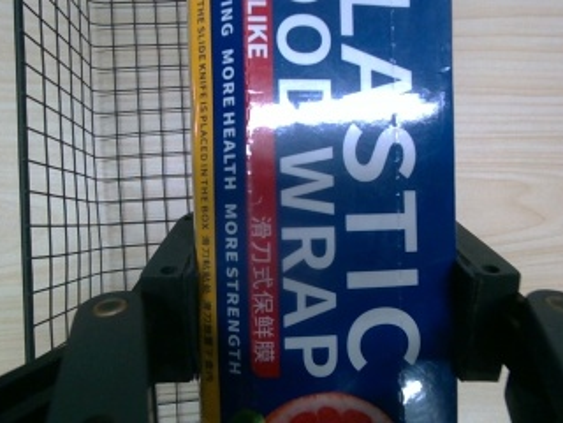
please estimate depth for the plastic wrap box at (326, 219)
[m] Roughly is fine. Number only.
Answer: 0.07
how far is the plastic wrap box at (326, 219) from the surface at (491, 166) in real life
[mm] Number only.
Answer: 219
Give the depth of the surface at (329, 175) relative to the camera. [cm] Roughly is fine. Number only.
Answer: 7
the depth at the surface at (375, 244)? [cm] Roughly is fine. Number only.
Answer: 7
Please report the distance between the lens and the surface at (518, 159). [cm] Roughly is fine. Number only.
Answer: 25
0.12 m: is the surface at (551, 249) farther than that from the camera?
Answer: Yes.
